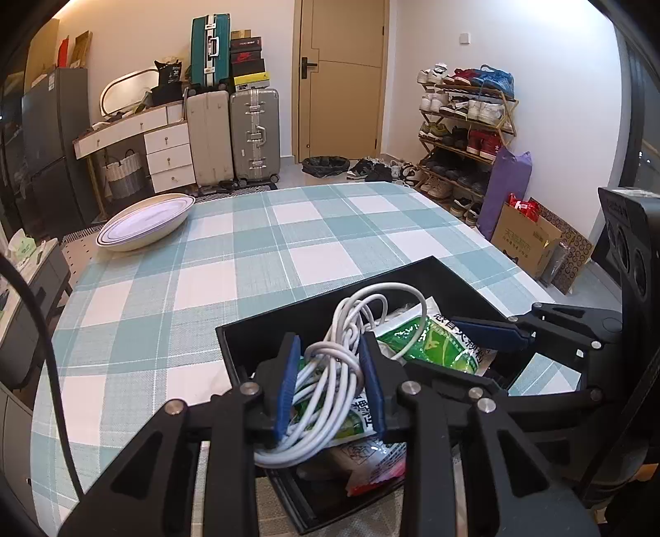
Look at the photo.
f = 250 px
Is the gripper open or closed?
It is partly open, with its fingers on either side of the white cable.
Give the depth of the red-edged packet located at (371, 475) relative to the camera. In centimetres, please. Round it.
9
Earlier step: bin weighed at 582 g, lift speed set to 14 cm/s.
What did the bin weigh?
582 g
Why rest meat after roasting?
To help it keep its juices
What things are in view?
Table, black bin, white cable, packets, plates, suitcases, shoes, door
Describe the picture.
A gripper reaches over a black bin with a coiled white cable and packets on a checkered table, in a room with suitcases and a shoe rack.
